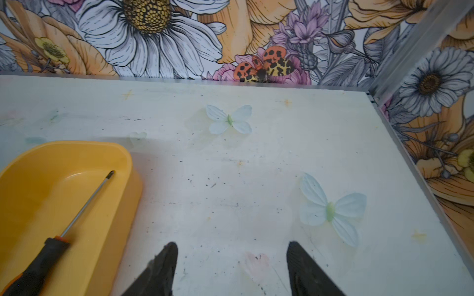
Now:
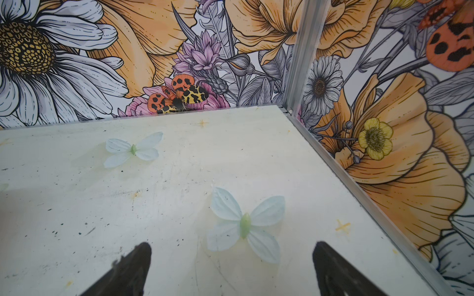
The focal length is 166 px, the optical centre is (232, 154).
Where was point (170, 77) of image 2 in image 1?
[264, 47]
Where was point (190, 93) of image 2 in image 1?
[277, 66]
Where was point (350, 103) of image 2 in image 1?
[467, 116]
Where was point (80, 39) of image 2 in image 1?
[195, 3]
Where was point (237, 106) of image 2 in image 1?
[319, 84]
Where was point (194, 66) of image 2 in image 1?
[291, 39]
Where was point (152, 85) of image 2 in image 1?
[245, 54]
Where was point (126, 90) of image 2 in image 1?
[220, 56]
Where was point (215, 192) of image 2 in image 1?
[304, 177]
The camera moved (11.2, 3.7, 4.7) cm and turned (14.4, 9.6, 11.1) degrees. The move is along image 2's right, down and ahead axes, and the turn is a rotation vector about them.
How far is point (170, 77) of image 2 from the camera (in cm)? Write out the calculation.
Same point in image 1: (264, 47)
Lens distortion: small, but non-square pixels can throw off triangulation
Estimated depth ~ 38.7 cm
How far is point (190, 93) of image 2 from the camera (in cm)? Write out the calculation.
Same point in image 1: (277, 66)
Lens distortion: small, but non-square pixels can throw off triangulation
Estimated depth ~ 42.1 cm
